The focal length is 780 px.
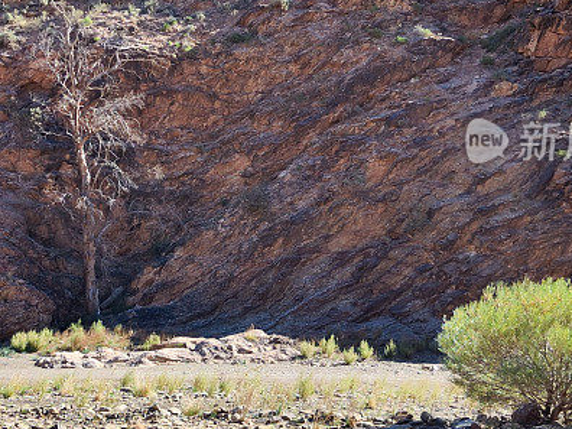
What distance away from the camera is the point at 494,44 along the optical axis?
914 inches

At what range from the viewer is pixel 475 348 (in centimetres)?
966

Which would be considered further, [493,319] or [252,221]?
[252,221]

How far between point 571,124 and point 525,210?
103 inches

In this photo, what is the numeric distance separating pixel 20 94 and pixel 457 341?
18.5m

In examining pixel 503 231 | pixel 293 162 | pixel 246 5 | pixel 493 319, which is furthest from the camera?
pixel 246 5

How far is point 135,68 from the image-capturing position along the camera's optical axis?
82.1 feet

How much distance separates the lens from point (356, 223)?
1958 centimetres

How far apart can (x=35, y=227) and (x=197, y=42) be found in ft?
28.1

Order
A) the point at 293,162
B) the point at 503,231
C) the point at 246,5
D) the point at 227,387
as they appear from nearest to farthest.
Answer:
the point at 227,387 → the point at 503,231 → the point at 293,162 → the point at 246,5

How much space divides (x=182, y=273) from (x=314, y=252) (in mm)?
3557

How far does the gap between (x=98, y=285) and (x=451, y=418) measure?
1327 cm

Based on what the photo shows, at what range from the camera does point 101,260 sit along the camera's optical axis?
2153 cm

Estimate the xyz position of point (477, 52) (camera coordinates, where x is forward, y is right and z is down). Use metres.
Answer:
(23.35, 5.62, -4.81)

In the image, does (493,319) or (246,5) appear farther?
(246,5)

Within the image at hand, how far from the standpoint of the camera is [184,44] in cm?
2574

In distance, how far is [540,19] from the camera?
22263 mm

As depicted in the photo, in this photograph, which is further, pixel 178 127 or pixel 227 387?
pixel 178 127

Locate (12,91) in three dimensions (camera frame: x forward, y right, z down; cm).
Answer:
(2411, -880, -393)

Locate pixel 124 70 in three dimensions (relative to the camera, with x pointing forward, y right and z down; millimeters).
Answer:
(24883, -5282, -4731)

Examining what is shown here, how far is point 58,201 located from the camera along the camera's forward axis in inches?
874

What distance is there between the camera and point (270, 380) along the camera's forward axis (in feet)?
41.5

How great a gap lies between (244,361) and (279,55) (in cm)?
1243
